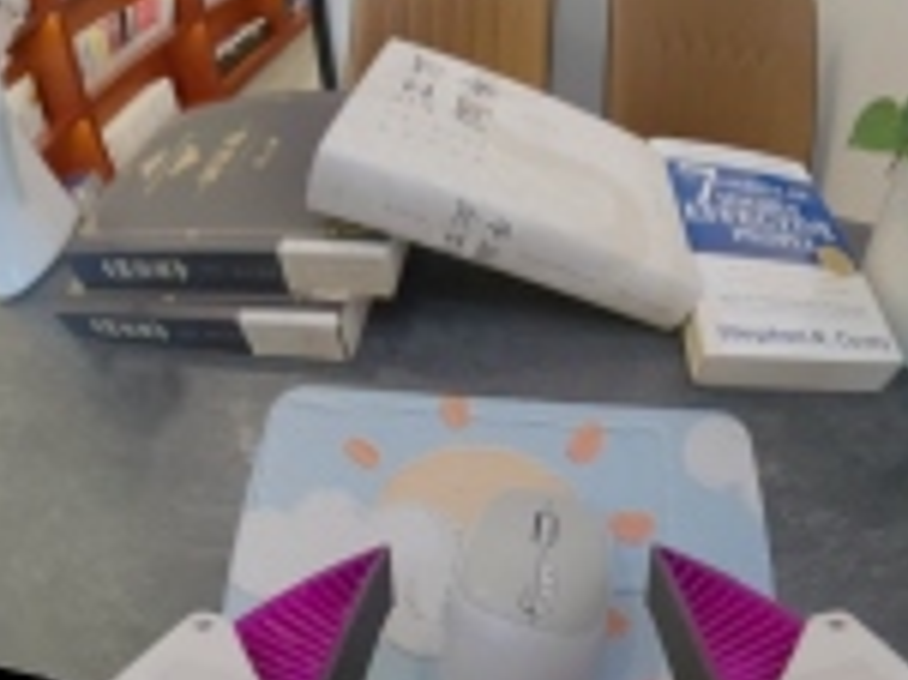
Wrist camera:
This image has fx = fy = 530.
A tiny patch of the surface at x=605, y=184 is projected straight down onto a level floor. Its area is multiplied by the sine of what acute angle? 67 deg.
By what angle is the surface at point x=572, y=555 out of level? 21 deg.
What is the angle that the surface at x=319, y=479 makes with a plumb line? 90 deg.
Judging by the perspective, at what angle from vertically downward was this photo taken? 38 deg.
